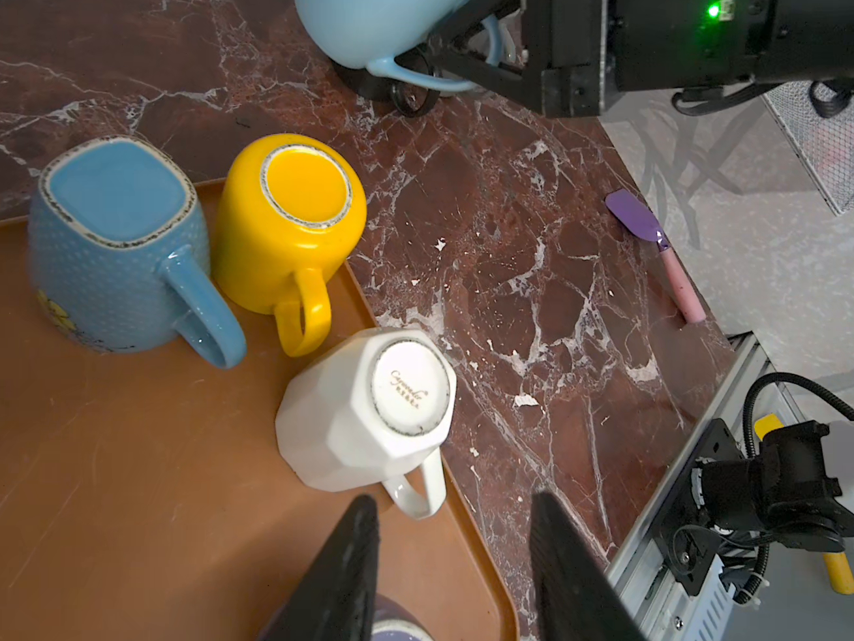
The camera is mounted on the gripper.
If you traced a finger across the picture starting from its left side, would it hit the light blue mug located at (115, 227) after the yellow mug located at (289, 224)? Answer: no
To start with the leftmost of the two items in the image, which should the arm pick up, the light blue mug located at (115, 227) or the yellow mug located at (289, 224)? Answer: the light blue mug
